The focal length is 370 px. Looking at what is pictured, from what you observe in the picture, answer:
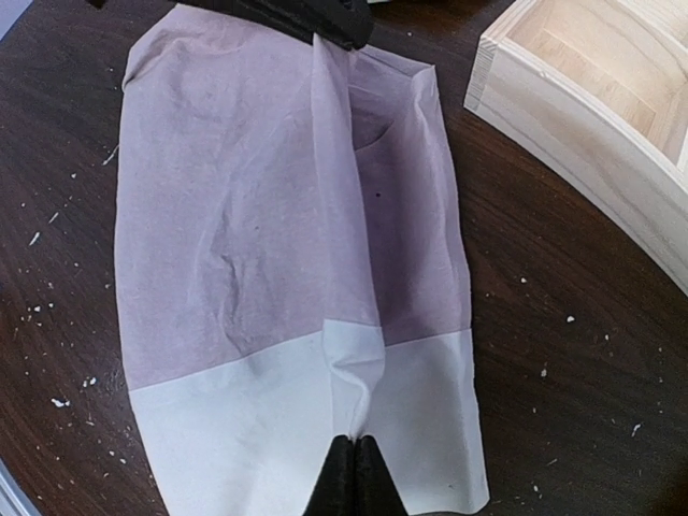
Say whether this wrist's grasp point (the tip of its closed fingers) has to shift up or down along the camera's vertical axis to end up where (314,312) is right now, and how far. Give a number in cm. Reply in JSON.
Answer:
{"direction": "up", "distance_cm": 3.2}

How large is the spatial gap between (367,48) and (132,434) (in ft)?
0.764

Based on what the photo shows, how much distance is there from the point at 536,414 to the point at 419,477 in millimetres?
55

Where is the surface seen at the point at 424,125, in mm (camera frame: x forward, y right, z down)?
(139, 30, -52)

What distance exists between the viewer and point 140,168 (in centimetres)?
16.8

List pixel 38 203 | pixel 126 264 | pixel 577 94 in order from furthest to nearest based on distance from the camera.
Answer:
pixel 38 203, pixel 126 264, pixel 577 94

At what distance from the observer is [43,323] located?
6.39 inches

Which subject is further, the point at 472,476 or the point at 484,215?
the point at 484,215

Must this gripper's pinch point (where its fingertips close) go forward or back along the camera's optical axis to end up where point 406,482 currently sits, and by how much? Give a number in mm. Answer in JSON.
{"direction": "forward", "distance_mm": 36}

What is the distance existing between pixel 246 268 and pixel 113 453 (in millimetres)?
124

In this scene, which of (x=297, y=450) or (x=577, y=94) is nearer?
(x=577, y=94)

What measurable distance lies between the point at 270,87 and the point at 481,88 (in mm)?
101

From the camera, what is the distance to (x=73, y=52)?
0.708ft

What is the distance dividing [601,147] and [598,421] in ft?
0.380

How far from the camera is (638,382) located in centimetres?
12.4

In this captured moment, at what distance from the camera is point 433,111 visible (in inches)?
5.71

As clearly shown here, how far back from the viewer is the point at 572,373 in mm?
130

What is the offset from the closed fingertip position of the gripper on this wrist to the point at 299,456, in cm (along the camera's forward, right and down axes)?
(4.2, -2.2, 2.8)

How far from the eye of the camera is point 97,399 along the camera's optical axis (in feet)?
0.489

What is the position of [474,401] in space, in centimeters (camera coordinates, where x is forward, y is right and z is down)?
(13.2, 5.0, 5.8)

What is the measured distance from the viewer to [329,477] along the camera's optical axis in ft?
0.228

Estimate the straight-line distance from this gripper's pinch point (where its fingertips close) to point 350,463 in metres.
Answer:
0.016

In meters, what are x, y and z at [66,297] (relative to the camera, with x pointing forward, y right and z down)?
(0.164, -0.160, 0.024)

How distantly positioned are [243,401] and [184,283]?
0.059 m

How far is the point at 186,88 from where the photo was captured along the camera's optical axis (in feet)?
0.564

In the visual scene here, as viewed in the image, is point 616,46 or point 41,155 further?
point 41,155

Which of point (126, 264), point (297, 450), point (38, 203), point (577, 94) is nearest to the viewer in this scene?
point (577, 94)
